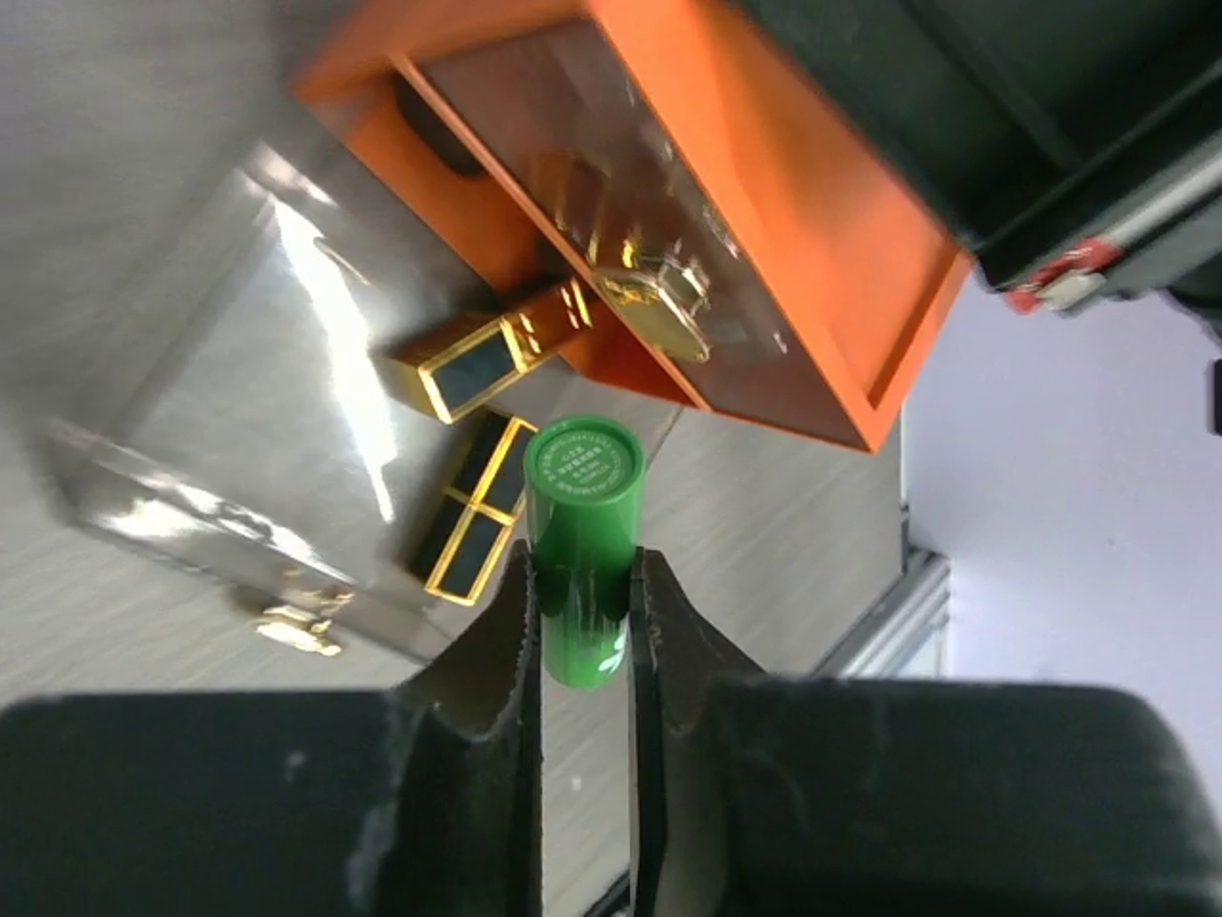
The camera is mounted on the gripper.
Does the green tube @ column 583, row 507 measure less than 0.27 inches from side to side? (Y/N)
N

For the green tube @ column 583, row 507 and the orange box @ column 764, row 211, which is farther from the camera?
orange box

